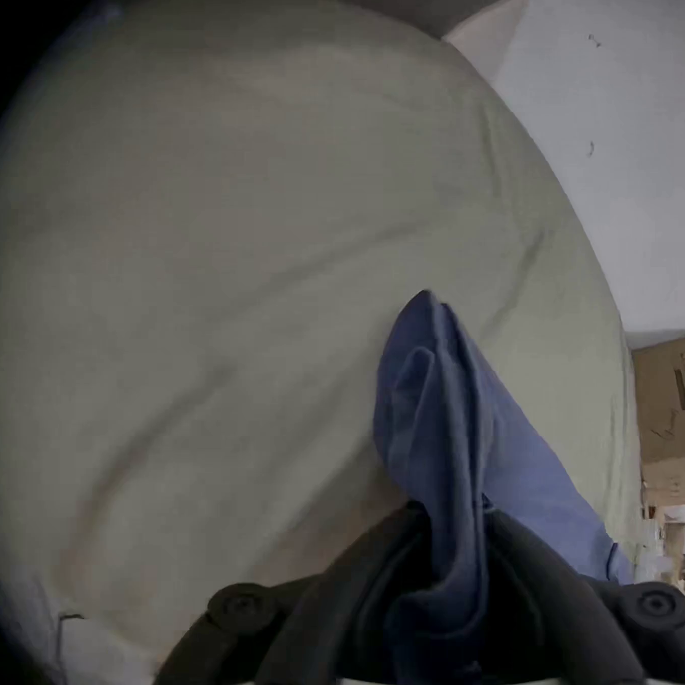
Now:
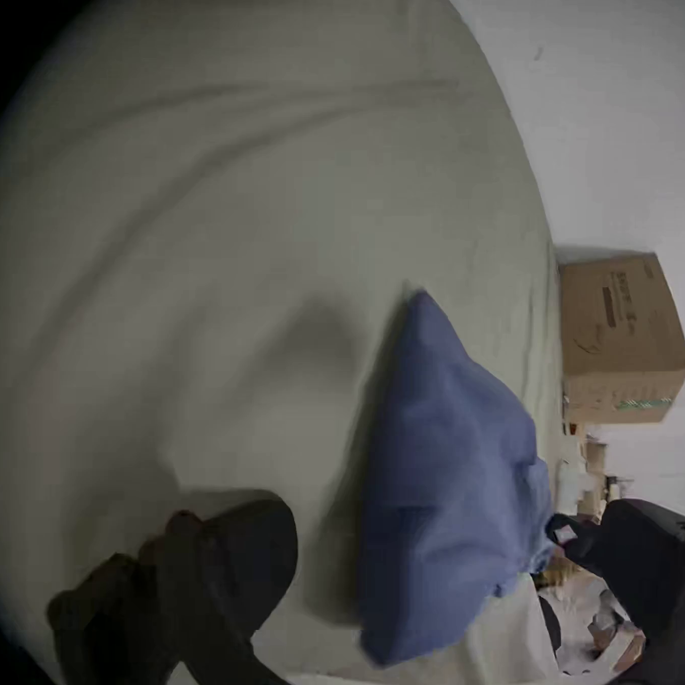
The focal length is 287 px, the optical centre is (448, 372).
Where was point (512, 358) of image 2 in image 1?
[599, 472]
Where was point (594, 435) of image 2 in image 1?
[673, 515]
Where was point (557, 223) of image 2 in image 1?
[626, 309]
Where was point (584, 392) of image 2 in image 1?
[662, 477]
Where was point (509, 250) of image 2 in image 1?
[595, 381]
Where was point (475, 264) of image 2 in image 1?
[575, 413]
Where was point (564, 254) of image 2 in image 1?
[636, 340]
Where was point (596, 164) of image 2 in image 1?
[657, 252]
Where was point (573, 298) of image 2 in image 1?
[648, 385]
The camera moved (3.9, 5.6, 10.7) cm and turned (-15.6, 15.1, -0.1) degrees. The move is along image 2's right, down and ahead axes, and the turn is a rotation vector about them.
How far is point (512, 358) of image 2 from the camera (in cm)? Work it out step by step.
Match in image 1: (599, 472)
Lens distortion: too large to triangulate
Estimated depth ~ 35.4 cm
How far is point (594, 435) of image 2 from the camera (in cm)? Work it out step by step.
Match in image 1: (673, 515)
Lens distortion: too large to triangulate
Estimated depth ~ 198.5 cm
